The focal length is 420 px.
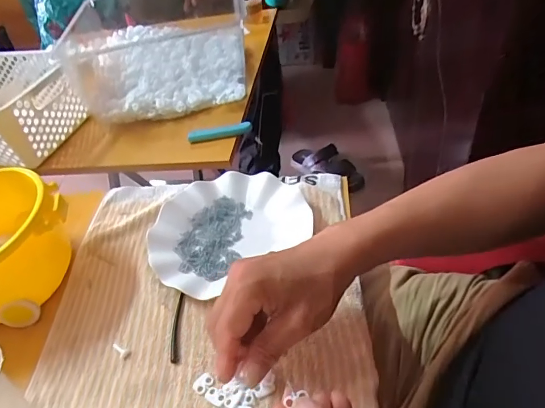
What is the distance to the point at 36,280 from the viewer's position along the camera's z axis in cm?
45.5

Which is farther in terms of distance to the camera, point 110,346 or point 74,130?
point 74,130

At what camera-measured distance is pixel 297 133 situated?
1.519 meters

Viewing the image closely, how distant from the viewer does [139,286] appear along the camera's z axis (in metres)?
0.454

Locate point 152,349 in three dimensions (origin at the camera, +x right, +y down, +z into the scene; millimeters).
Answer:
(-116, 141, 394)

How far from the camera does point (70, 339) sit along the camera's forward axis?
16.42 inches

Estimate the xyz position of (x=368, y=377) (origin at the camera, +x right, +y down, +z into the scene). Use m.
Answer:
(0.081, 0.147, 0.355)

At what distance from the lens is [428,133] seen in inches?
54.99

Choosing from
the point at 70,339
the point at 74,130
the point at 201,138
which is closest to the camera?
the point at 70,339

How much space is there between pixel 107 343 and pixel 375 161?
112.6cm

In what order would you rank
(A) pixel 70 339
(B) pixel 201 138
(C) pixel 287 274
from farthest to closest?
1. (B) pixel 201 138
2. (A) pixel 70 339
3. (C) pixel 287 274

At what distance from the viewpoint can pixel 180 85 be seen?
717 mm

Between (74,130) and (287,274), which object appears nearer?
(287,274)

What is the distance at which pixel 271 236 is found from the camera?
19.22 inches

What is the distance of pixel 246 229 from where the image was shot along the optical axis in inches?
19.33

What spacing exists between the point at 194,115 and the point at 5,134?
0.290 meters

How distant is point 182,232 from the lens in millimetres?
492

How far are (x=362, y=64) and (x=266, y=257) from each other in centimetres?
161.9

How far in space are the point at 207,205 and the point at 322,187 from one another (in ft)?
0.477

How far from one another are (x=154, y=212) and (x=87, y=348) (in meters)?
0.187

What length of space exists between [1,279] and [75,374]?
14.0 centimetres

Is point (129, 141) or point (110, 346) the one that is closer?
point (110, 346)

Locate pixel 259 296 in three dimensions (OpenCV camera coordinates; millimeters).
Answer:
(-10, 65, 294)
